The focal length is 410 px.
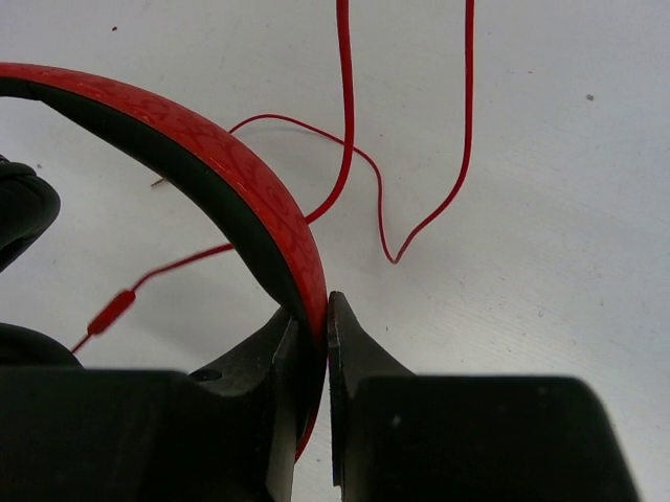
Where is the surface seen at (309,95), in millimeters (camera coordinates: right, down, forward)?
(-25, -155, 391)

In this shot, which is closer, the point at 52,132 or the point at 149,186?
the point at 149,186

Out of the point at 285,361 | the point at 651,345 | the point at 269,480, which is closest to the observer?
the point at 269,480

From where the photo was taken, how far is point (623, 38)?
0.365m

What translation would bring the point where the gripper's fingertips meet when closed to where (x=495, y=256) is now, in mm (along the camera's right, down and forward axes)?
(139, -17, 190)

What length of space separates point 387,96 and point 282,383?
35.0cm

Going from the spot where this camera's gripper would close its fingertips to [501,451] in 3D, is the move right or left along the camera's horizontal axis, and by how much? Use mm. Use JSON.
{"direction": "right", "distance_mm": 19}

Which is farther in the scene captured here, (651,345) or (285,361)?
(651,345)

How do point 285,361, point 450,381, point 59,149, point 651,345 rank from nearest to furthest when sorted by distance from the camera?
point 450,381
point 285,361
point 651,345
point 59,149

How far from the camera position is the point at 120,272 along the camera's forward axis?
37.7 centimetres

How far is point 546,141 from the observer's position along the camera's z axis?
1.161 ft

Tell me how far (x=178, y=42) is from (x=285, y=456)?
0.451 m

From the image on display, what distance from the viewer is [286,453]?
9.8 cm

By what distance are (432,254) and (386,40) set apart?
215 mm

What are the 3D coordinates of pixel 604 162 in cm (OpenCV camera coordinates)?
(22.9, -8.0, 34.4)

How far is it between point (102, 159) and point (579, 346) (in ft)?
1.520

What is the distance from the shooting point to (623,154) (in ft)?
1.128

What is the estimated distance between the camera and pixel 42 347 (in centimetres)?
17.7

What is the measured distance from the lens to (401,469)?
1.57 inches

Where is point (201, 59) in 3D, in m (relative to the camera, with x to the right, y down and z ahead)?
(-0.137, -0.202, 0.415)

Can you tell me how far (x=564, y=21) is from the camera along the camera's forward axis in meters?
0.375

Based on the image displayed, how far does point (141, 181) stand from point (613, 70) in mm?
445

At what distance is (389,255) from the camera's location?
0.350 meters

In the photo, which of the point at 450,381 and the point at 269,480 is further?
the point at 269,480

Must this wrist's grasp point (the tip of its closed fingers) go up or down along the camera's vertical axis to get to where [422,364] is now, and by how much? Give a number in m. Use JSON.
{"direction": "down", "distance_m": 0.070}

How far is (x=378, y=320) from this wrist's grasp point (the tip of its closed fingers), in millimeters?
199

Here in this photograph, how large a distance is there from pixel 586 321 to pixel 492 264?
0.084 metres
